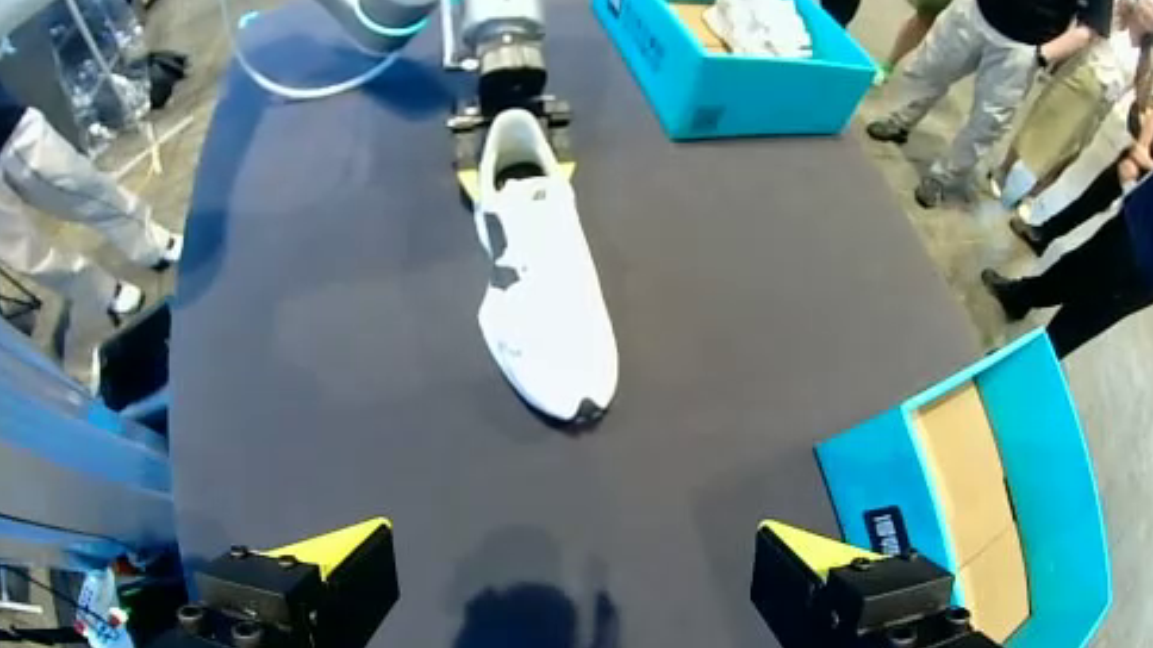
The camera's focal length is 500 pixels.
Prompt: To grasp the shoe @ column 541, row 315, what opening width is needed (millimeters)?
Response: 92 mm wide.

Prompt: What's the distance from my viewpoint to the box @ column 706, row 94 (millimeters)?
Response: Roughly 528 mm.

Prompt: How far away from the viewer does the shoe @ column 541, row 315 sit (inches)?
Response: The shoe @ column 541, row 315 sits about 16 in away.

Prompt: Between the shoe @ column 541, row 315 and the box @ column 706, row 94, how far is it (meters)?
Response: I get 0.35 m.

